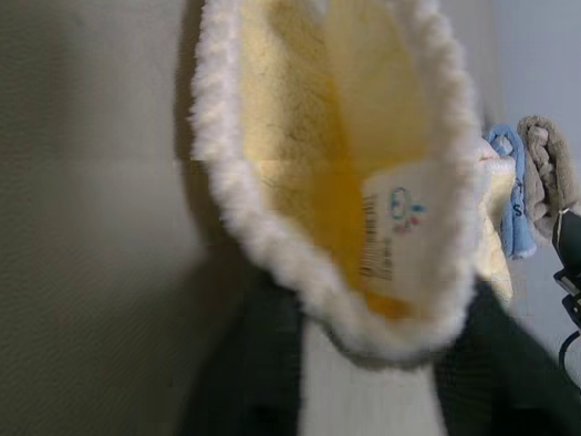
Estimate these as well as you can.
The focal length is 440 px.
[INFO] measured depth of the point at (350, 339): 6.8 centimeters.
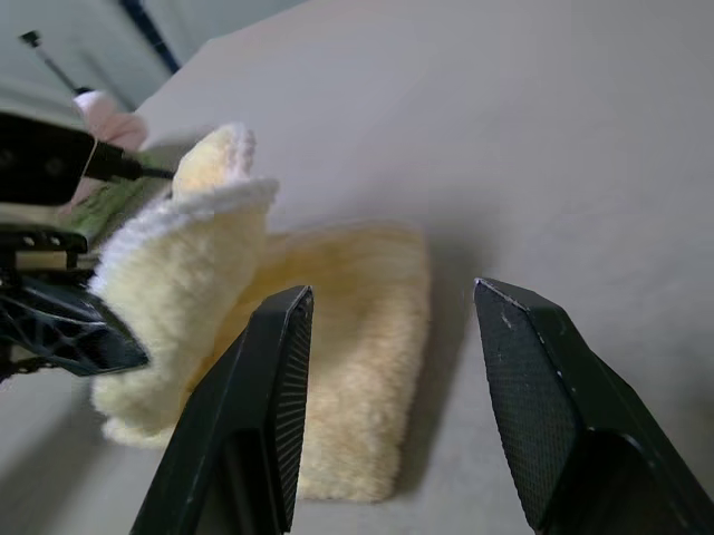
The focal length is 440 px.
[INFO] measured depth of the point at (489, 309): 9.7 centimeters.
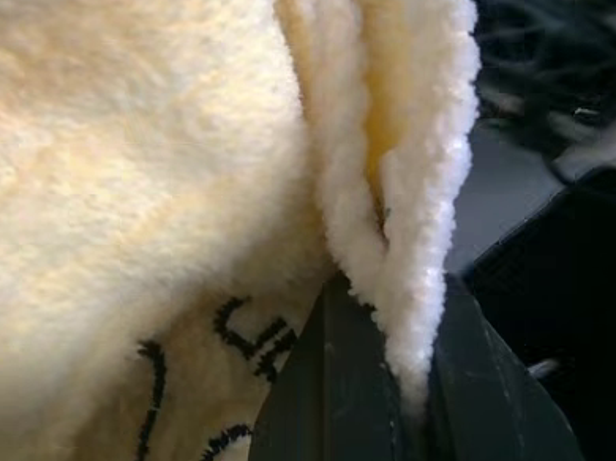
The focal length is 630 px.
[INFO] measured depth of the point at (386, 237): 7.4 centimeters.
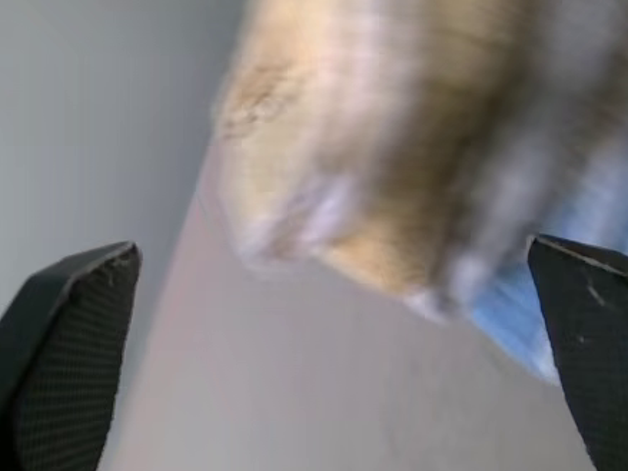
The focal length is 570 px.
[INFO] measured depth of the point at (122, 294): 9.5 centimeters.
